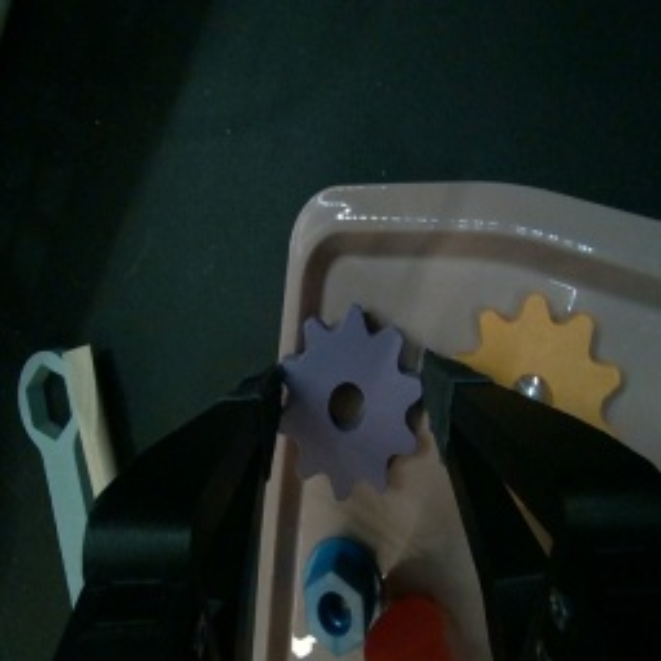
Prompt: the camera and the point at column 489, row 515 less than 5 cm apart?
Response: nope

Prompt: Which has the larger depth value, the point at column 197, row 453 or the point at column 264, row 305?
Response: the point at column 264, row 305

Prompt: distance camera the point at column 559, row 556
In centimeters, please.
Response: around 7.2 cm

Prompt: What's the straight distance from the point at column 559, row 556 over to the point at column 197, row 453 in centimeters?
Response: around 7.3 cm

